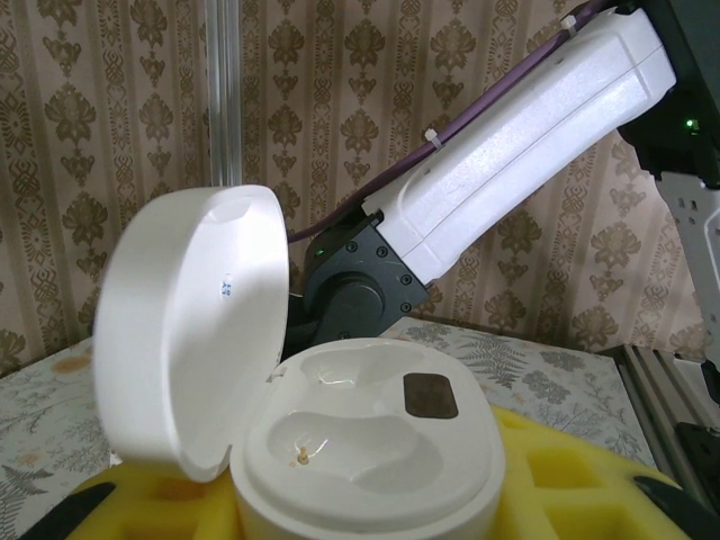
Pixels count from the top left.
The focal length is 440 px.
> Need to know the nearer one: the spot at pixel [623, 280] or the white charging case located at [371, 444].
white charging case located at [371, 444]
> Need to know the nearer one: the spot at pixel [668, 38] or the spot at pixel [84, 104].
spot at pixel [668, 38]
> Camera distance of the spot at pixel [298, 365] (meters)?
0.083
> Guess how far the spot at pixel [669, 41] is from the lens. Answer in meters.
0.224
> Which of the spot at pixel [379, 452] and the spot at pixel [41, 483] is at the greater distance from the camera?
spot at pixel [41, 483]
> dist the white charging case located at [371, 444] to the spot at pixel [379, 452] (meters)?
0.002
